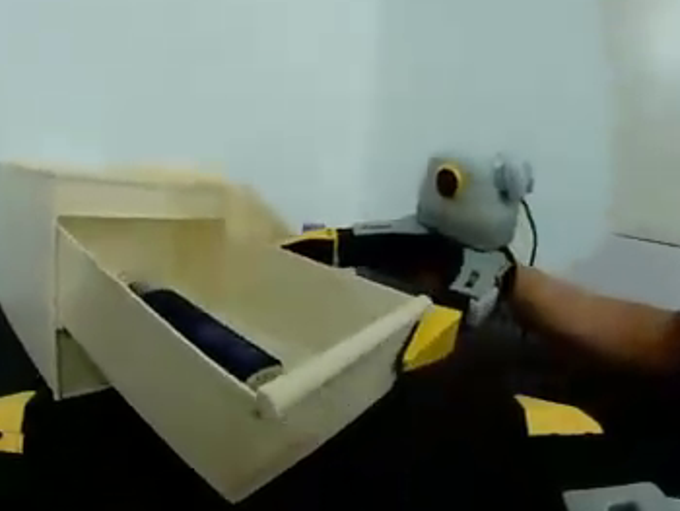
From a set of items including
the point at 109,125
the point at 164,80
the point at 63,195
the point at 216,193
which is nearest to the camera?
the point at 63,195

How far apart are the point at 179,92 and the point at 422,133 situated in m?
0.544

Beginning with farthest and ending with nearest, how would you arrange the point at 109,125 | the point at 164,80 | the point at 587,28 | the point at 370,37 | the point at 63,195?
the point at 370,37 → the point at 587,28 → the point at 164,80 → the point at 109,125 → the point at 63,195

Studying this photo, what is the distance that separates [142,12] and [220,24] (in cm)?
12.9

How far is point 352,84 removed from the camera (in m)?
0.788

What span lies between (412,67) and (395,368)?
0.795 metres

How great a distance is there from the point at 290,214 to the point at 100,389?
50.2 centimetres

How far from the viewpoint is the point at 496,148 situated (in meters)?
0.768

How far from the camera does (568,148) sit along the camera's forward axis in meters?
0.689

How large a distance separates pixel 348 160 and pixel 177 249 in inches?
23.09

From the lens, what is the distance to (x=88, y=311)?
17.3 centimetres

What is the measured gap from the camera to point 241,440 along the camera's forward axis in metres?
0.117

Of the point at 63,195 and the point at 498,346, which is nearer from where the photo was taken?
the point at 63,195

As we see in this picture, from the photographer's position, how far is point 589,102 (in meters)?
0.651

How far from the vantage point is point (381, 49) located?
2.838 ft

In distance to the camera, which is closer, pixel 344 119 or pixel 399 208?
pixel 344 119

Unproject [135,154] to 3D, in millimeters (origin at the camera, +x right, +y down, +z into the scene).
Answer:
(-241, -119, 433)

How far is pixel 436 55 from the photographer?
0.807 meters

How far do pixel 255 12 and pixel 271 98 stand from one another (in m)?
0.140

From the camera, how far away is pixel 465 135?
798 millimetres

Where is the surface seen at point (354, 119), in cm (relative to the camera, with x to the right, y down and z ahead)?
(3.5, -27.7, 81.4)

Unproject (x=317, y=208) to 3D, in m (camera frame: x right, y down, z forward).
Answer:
(-0.041, -0.087, 0.763)

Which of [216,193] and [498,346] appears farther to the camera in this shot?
[498,346]
